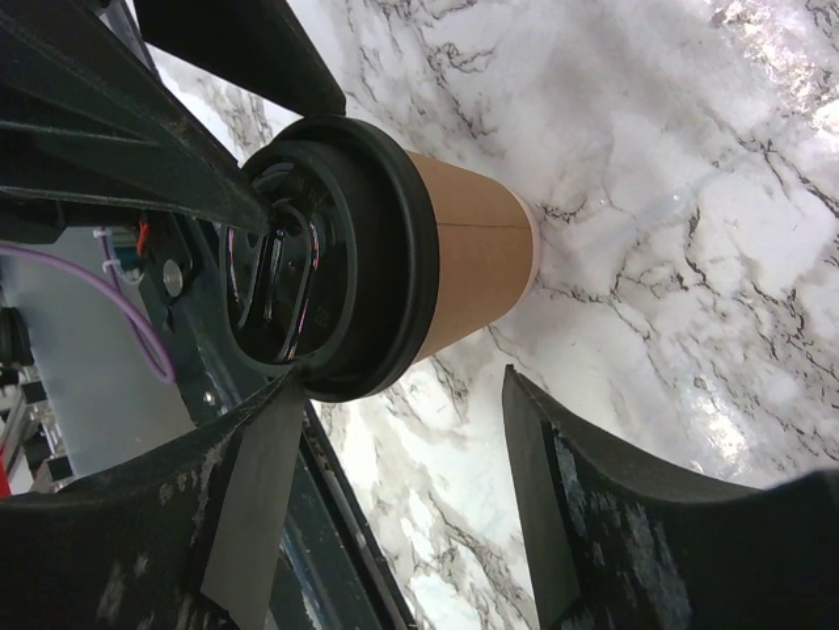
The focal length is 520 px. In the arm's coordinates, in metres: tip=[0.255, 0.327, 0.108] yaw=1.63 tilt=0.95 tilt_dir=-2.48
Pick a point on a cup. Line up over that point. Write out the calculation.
Cup: pixel (464, 269)
Spot straight below the gripper: (402, 385)
Error right in the image ≈ 0.006 m
Error up in the image ≈ 0.033 m
Image right, in the arm's axes = (cos(yaw), sin(yaw)) = (cos(1.63), sin(1.63)) = (-0.059, 0.998)
Image up, in the arm's axes = (-sin(yaw), cos(yaw)) = (-0.998, -0.059)
Move = error right × image right + error up × image up = 0.006 × (-0.059, 0.998) + 0.033 × (-0.998, -0.059) = (-0.033, 0.004) m
Target = tip + move = (0.255, 0.327) + (-0.033, 0.004) = (0.222, 0.331) m
Distance to move = √((-0.033)² + 0.004²) = 0.033 m
Already lined up (within 0.02 m)? 0.033 ≥ 0.02, so no
